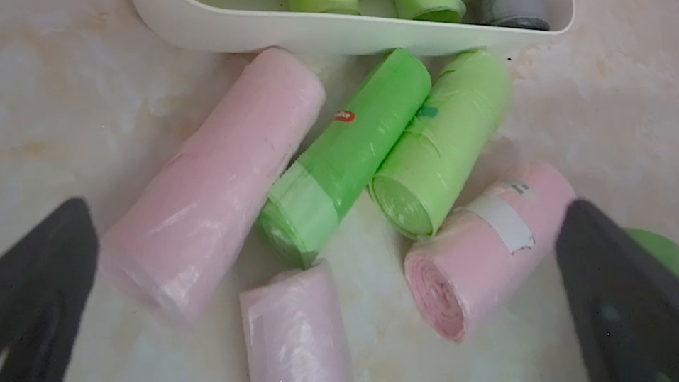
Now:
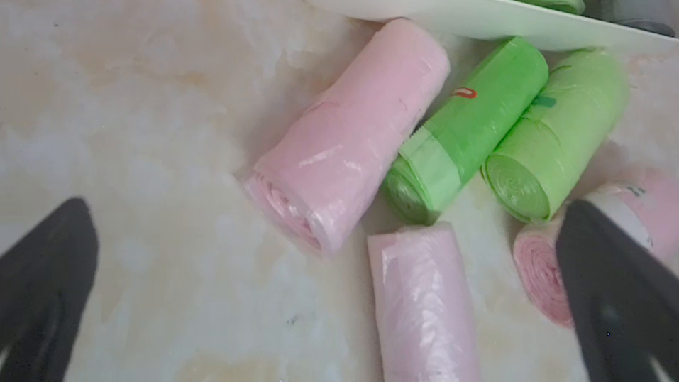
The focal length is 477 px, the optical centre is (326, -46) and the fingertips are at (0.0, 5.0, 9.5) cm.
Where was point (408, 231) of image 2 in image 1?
[277, 282]
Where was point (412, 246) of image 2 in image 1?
[278, 299]
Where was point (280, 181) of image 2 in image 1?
[127, 255]
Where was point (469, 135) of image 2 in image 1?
[345, 163]
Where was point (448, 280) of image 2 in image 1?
[317, 330]
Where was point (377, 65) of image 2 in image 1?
[242, 105]
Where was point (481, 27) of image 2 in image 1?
[359, 44]
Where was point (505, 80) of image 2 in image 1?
[384, 97]
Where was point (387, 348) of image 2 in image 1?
out of view
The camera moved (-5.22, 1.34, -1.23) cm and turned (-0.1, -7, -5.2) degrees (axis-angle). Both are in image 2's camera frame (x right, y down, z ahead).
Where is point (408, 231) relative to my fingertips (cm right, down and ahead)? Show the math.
Match in image 1: (277, 282)
Lens distortion: small
Corrected for the turn = (277, 282) rotated by (0.1, 7, 5.2) degrees = (306, 275)
Parallax in x = 306 - 408 = -102 px
Pixels from centre = 306 - 326 = -20 px
Depth = (focal length * move right - pixels from centre * move ahead) / parallax = (477 * (-5.22) - (-20) * (-1.23)) / (-102) = (-2489.94 - 24.6) / (-102) = -2514.54 / (-102) = 24.7 cm
Right of the camera ≈ 4.3 cm
Down from the camera ≈ 13.5 cm
Offset = (right, down, depth) - fingertips = (4.3, 13.5, 24.7) - (0.0, 5.0, 9.5) = (4.3, 8.5, 15.2) cm
Between the fingers? no
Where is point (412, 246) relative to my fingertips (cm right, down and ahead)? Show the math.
Match in image 1: (278, 299)
Lens distortion: small
Corrected for the turn = (278, 299) rotated by (0.1, 7, 5.2) degrees = (306, 292)
Parallax in x = 306 - 412 = -106 px
Pixels from centre = 306 - 326 = -20 px
Depth = (focal length * move right - pixels from centre * move ahead) / parallax = (477 * (-5.22) - (-20) * (-1.23)) / (-106) = (-2489.94 - 24.6) / (-106) = -2514.54 / (-106) = 23.7 cm
Right of the camera ≈ 4.3 cm
Down from the camera ≈ 13.6 cm
Offset = (right, down, depth) - fingertips = (4.3, 13.6, 23.7) - (0.0, 5.0, 9.5) = (4.3, 8.6, 14.2) cm
Between the fingers? no
